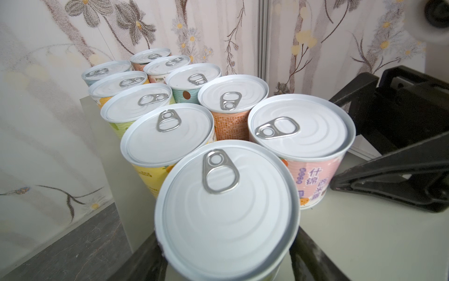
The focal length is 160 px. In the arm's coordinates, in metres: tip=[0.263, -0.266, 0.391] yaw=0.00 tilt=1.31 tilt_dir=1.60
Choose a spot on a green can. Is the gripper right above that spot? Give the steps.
Green can: pixel (226, 213)
Where the gripper would land: (228, 229)
Offset right in the image ≈ 0.001 m
Offset up in the image ≈ -0.002 m
Image right, in the arm's axes = (cos(yaw), sin(yaw)) = (cos(0.00), sin(0.00)) = (1.000, 0.000)
Image up, in the arm's axes = (-sin(yaw), cos(yaw)) = (0.000, 1.000)
Move = offset right × image right + offset up × image up = 0.001 × (1.000, 0.000) + (-0.002) × (0.000, 1.000) = (0.001, -0.002) m
New position = tip + move = (0.263, -0.266) + (0.001, -0.002) = (0.264, -0.268) m
Length of the move = √(0.001² + (-0.002)²) = 0.002 m
Lined up (within 0.02 m)? 0.002 < 0.02, so yes
